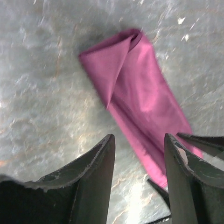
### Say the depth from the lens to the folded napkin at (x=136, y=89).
252 mm

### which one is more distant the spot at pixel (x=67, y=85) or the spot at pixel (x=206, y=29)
the spot at pixel (x=206, y=29)

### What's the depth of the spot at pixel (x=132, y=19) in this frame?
239 mm

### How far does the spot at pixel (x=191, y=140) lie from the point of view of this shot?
246 mm

